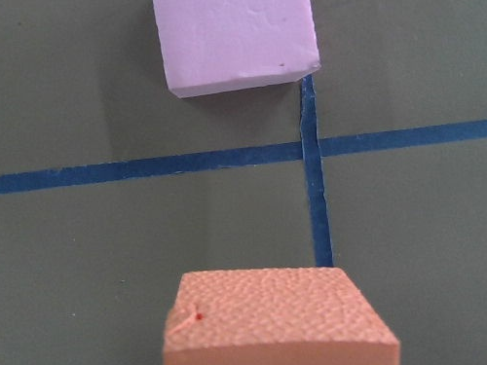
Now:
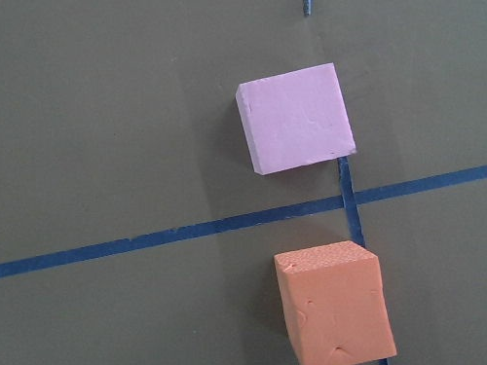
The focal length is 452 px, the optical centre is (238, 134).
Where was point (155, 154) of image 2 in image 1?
[35, 59]
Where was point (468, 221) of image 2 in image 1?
[474, 193]
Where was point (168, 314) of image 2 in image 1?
[38, 288]
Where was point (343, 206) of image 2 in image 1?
[301, 158]
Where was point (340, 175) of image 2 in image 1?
[301, 113]
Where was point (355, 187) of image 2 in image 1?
[320, 132]
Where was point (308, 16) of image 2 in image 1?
out of view
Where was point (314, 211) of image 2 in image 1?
[259, 161]
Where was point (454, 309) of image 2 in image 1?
[442, 311]
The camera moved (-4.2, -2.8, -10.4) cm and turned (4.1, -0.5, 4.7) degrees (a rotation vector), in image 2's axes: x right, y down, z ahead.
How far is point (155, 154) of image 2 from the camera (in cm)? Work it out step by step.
Same point in image 1: (35, 59)
Lens distortion: small
Corrected for the turn = (35, 59) rotated by (-4.1, 0.5, -4.7) degrees = (37, 109)
Parallax in x = 37 - 155 = -118 px
Pixels from centre = 37 - 238 = -201 px
Depth = (focal length * move right - pixels from centre * move ahead) / parallax = (452 * (-4.2) - (-201) * (-10.4)) / (-118) = (-1898.4 - 2090.4) / (-118) = -3988.8 / (-118) = 33.8 cm
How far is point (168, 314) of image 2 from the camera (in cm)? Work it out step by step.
Same point in image 1: (38, 288)
Lens distortion: small
Corrected for the turn = (38, 288) rotated by (-4.1, 0.5, -4.7) degrees = (52, 341)
Parallax in x = 52 - 168 = -116 px
Pixels from centre = 52 - 238 = -186 px
Depth = (focal length * move right - pixels from centre * move ahead) / parallax = (452 * (-4.2) - (-186) * (-10.4)) / (-116) = (-1898.4 - 1934.4) / (-116) = -3832.8 / (-116) = 33.0 cm
